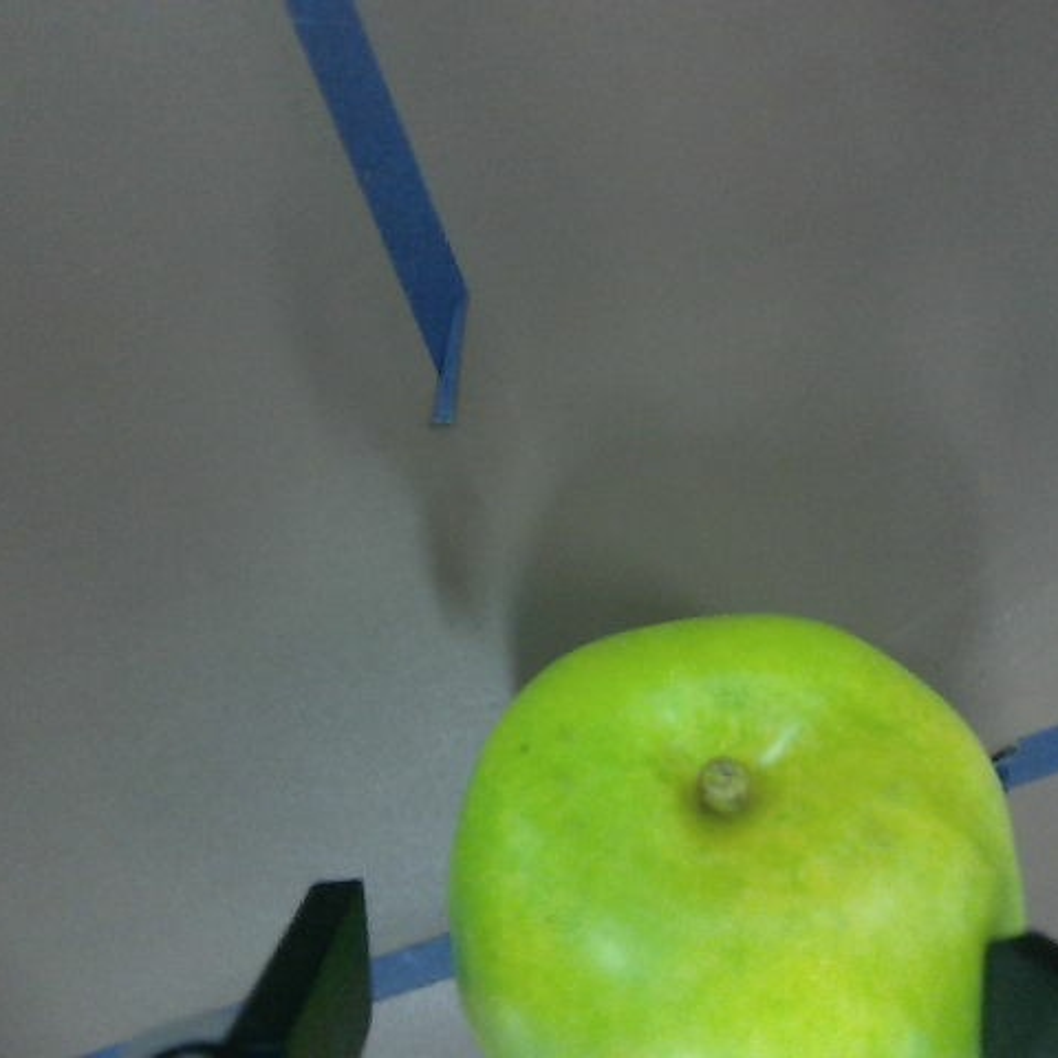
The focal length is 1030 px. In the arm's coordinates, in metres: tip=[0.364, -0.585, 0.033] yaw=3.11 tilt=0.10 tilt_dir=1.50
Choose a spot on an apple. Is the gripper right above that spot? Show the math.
Apple: pixel (735, 838)
Spot straight below the gripper: (670, 898)
Offset right in the picture ≈ 0.007 m
Offset up in the picture ≈ 0.023 m
Picture right, in the arm's axes = (cos(yaw), sin(yaw)) = (cos(3.11), sin(3.11)) = (-1.000, 0.032)
Picture up, in the arm's axes = (-sin(yaw), cos(yaw)) = (-0.032, -1.000)
Move = offset right × picture right + offset up × picture up = 0.007 × (-1.000, 0.032) + 0.023 × (-0.032, -1.000) = (-0.008, -0.023) m
New position = tip + move = (0.364, -0.585) + (-0.008, -0.023) = (0.356, -0.608) m
Distance to move = √((-0.008)² + (-0.023)²) = 0.024 m
Lined up (within 0.02 m)? 0.024 ≥ 0.02, so no
